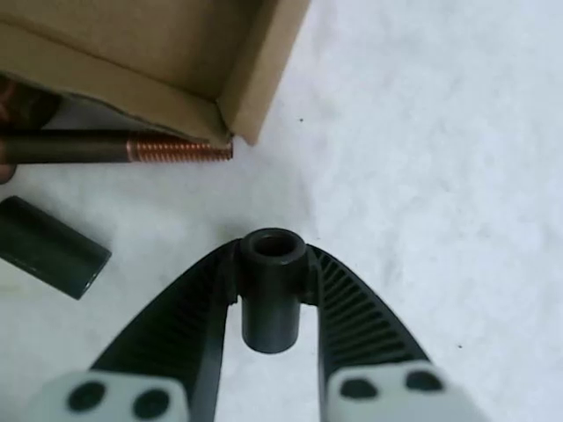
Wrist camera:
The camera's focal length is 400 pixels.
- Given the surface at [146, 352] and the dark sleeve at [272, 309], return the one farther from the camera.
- the dark sleeve at [272, 309]
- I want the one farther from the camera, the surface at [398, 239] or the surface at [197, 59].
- the surface at [398, 239]
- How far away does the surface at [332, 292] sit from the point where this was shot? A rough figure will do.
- 11 centimeters
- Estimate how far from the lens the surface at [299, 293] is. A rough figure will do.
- 12 centimeters
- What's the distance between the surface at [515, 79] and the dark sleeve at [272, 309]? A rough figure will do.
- 11 centimeters
